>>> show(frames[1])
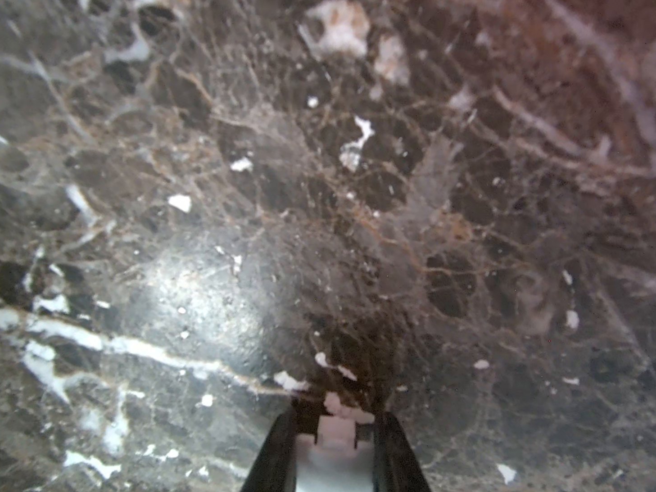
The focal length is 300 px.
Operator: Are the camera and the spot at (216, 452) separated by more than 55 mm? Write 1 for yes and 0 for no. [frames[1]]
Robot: 1
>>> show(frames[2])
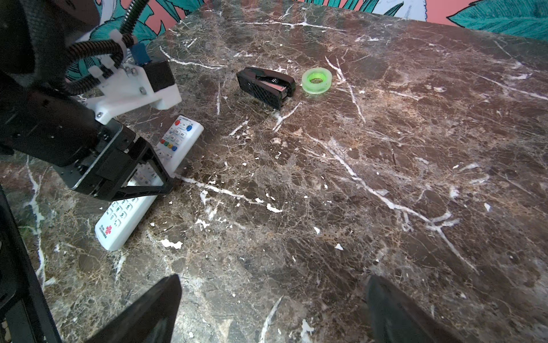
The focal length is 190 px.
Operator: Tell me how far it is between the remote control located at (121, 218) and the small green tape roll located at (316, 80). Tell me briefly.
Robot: roughly 350 mm
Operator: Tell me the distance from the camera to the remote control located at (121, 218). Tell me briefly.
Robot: Roughly 237 mm from the viewpoint.
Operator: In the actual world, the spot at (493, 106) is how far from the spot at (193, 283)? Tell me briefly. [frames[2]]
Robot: About 447 mm apart.
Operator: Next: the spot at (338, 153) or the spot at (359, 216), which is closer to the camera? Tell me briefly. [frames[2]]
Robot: The spot at (359, 216) is nearer.
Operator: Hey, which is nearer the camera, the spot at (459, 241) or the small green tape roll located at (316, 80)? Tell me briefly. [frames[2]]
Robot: The spot at (459, 241) is closest.
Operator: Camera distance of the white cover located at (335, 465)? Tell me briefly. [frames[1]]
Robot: Roughly 87 mm from the viewpoint.
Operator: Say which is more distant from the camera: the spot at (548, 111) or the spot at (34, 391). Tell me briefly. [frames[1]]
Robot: the spot at (34, 391)
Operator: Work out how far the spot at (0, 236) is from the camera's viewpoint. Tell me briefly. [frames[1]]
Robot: That's 90 mm.
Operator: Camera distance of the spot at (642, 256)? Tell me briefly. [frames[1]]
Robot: I'd say 85 mm.
